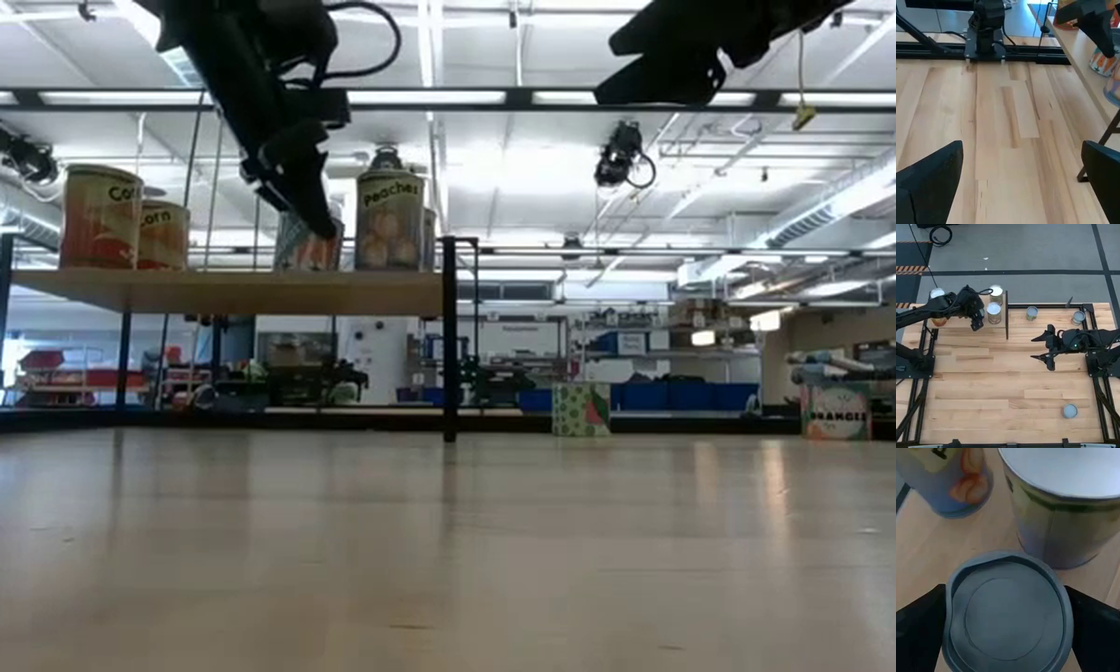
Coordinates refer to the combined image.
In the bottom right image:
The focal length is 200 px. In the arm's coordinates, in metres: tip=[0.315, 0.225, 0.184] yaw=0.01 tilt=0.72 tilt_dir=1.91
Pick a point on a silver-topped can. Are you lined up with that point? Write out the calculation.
Silver-topped can: pixel (1056, 526)
Where the gripper would land if lowered straight down: (1007, 597)
Gap right in the picture ≈ 0.027 m
Gap up in the picture ≈ 0.024 m
Picture right, in the arm's axes = (cos(yaw), sin(yaw)) = (cos(0.01), sin(0.01)) = (1.000, 0.010)
Picture up, in the arm's axes = (-sin(yaw), cos(yaw)) = (-0.010, 1.000)
Move = gap right × picture right + gap up × picture up = 0.027 × (1.000, 0.010) + 0.024 × (-0.010, 1.000) = (0.027, 0.024) m
New position = tip + move = (0.315, 0.225) + (0.027, 0.024) = (0.342, 0.249) m
Length of the move = √(0.027² + 0.024²) = 0.036 m
Lined up (within 0.02 m)? 0.036 ≥ 0.02, so no
